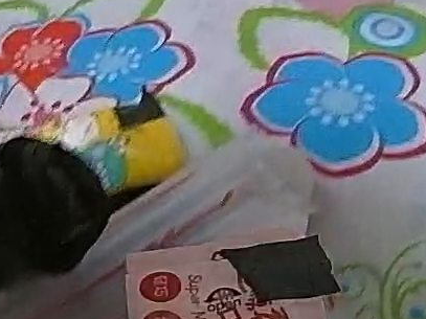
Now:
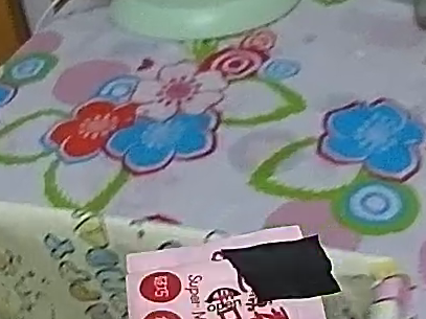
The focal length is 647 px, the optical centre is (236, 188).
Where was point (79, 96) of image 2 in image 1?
out of view
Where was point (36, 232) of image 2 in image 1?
out of view
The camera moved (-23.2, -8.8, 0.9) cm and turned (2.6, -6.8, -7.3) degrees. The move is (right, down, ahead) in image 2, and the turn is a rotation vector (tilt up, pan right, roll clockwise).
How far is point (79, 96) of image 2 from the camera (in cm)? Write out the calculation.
Match in image 1: out of view, so can't triangulate
Estimated depth ~ 47.2 cm
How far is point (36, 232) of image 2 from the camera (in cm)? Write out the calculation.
Match in image 1: out of view, so can't triangulate
Estimated depth ~ 22.6 cm
